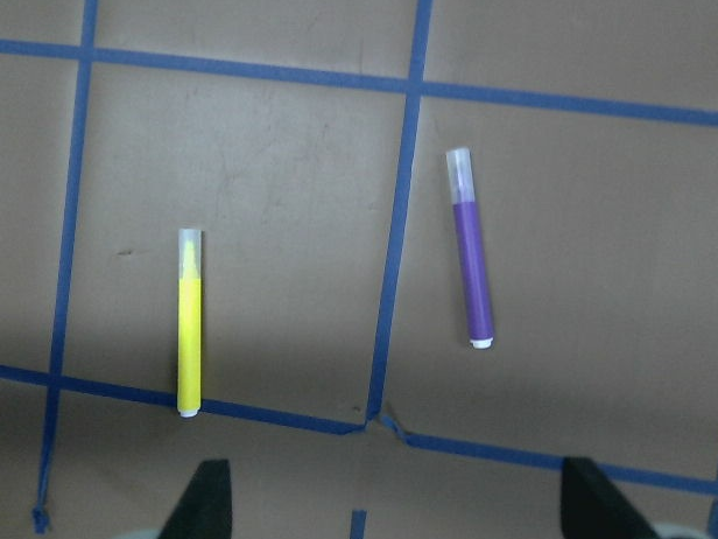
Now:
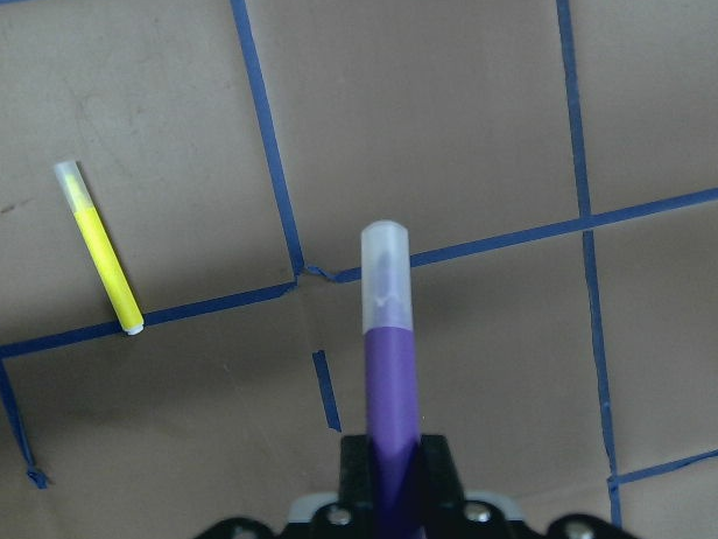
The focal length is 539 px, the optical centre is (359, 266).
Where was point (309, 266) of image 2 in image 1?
[384, 415]
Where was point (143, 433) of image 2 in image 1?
[154, 519]
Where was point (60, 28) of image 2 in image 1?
[236, 108]
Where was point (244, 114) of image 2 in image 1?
[375, 239]
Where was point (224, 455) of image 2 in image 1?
out of view
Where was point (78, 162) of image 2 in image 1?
[203, 232]
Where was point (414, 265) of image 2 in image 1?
[499, 459]
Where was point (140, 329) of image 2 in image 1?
[193, 414]
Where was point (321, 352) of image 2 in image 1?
[362, 513]
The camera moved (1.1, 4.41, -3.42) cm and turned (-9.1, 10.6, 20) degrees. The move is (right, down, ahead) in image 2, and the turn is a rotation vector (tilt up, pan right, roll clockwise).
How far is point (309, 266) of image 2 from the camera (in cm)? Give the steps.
Same point in image 1: (384, 415)
Lens distortion: small
Corrected for the turn = (384, 415) rotated by (9.1, -10.6, -20) degrees = (320, 328)
Disparity in y = 328 − 266 = 62 px
Pixels from centre = 328 − 266 = 62 px
Depth = (focal length × move down − pixels from centre × move ahead) ÷ disparity = (539 × 4.41 − 62 × (-3.42)) ÷ 62 = (2376.99 − (-212.04)) ÷ 62 = 2589.03 ÷ 62 = 41.8 cm
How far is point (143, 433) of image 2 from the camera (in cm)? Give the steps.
Same point in image 1: (154, 519)
Lens distortion: small
Corrected for the turn = (154, 519) rotated by (9.1, -10.6, -20) degrees = (140, 507)
Disparity in y = 507 − 433 = 74 px
Pixels from centre = 507 − 266 = 241 px
Depth = (focal length × move down − pixels from centre × move ahead) ÷ disparity = (539 × 4.41 − 241 × (-3.42)) ÷ 74 = (2376.99 − (-824.22)) ÷ 74 = 3201.21 ÷ 74 = 43.3 cm
